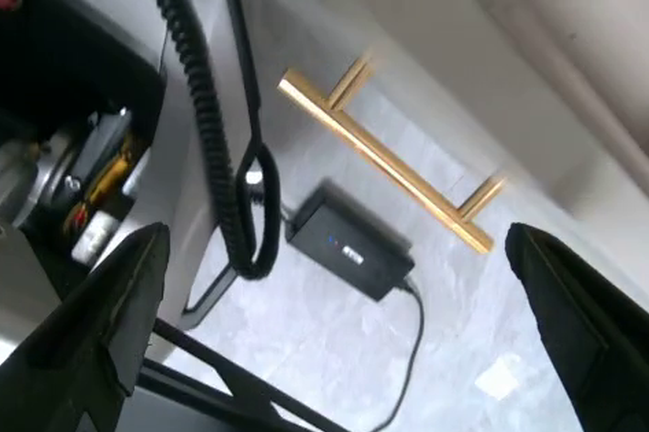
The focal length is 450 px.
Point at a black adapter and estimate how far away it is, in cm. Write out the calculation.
Location: (342, 237)
Edge pixels: (331, 271), (372, 216)
Size in the image = sqrt((372 - 331)**2 + (271 - 216)**2) = 69 px
True size ~ 12.4 cm
Depth = focal length * true size / size in the image = 450 * 12.4 / 69 = 80.9 cm
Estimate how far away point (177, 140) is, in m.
0.414
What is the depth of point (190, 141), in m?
0.413
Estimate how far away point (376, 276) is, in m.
0.824
